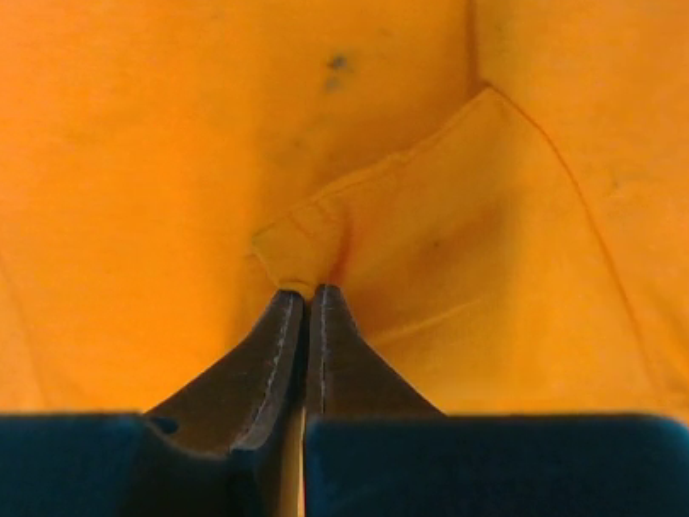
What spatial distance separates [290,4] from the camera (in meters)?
0.169

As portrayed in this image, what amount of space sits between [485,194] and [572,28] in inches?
1.86

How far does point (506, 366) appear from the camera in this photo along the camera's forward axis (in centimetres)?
20.0

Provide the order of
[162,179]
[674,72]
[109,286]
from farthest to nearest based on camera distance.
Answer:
1. [109,286]
2. [162,179]
3. [674,72]

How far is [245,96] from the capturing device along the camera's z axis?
0.600ft

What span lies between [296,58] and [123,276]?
94 mm

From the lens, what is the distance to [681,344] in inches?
7.52

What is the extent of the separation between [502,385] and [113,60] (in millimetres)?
147

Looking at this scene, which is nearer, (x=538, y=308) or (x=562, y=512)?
(x=562, y=512)

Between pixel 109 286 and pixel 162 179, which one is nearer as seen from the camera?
pixel 162 179

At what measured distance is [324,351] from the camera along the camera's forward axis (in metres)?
0.105

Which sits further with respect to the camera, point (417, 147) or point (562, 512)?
point (417, 147)

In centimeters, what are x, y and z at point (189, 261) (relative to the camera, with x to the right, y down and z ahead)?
(-4.9, 0.1, 21.1)

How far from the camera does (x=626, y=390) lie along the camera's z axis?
0.197m

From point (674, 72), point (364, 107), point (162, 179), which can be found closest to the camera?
point (674, 72)

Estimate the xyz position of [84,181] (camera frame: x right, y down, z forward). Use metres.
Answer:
(-0.080, -0.024, 0.204)

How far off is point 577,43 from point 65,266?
17.0cm

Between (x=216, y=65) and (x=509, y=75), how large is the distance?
0.078 metres

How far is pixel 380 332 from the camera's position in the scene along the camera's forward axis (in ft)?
0.653

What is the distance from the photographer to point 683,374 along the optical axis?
0.640 feet

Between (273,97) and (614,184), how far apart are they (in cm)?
9.4

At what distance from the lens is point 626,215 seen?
0.177 m

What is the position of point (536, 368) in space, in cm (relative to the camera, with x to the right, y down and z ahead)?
(5.6, 3.2, 19.8)
